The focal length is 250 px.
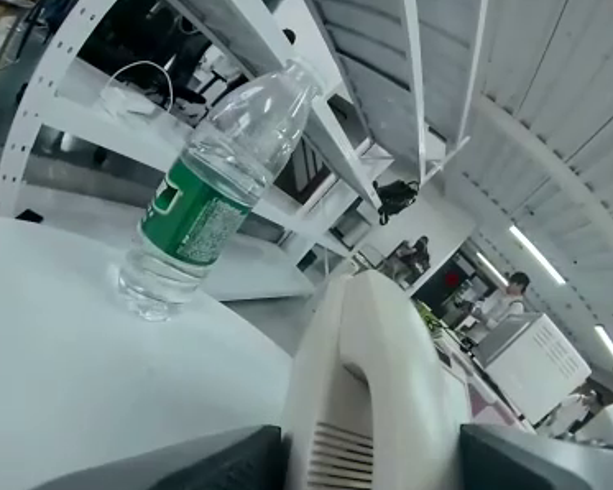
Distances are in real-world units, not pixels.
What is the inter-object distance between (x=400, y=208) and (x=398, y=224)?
12.341 ft

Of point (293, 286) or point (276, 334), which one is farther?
point (293, 286)

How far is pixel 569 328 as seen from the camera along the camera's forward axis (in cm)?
315.1

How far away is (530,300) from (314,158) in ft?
18.590

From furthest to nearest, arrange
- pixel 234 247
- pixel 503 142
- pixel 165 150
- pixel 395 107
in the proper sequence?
pixel 503 142, pixel 234 247, pixel 395 107, pixel 165 150

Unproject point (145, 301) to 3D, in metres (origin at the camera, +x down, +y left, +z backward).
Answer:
(0.040, 0.133, -0.191)

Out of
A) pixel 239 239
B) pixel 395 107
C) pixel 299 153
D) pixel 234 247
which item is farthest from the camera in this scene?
pixel 299 153

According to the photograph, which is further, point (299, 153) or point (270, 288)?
point (299, 153)

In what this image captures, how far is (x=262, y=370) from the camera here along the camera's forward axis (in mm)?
230

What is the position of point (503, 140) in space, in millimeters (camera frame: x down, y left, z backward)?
(-1491, -2394, -2523)

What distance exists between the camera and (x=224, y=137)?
0.530 feet

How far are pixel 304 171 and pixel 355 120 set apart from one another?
193.9 cm

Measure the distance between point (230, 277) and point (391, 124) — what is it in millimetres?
1359

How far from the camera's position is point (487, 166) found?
323.7 cm

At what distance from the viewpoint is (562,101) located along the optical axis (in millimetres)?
1390

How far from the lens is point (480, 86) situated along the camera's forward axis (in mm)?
2208

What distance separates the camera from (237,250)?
1.694 meters

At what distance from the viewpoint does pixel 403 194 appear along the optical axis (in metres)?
1.825

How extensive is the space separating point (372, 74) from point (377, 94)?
0.171m

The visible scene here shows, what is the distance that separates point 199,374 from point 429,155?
5401 millimetres

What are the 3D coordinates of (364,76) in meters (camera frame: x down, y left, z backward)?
(-0.972, -0.275, -1.309)

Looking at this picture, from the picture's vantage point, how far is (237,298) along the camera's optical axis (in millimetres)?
1290
